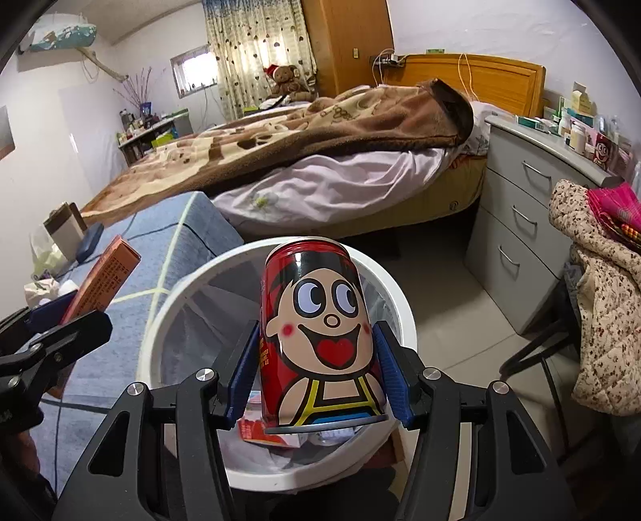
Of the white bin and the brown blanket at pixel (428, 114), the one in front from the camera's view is the white bin.
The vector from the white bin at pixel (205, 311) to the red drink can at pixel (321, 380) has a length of 21.7 centimetres.
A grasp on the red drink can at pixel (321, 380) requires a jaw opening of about 4.5 centimetres.
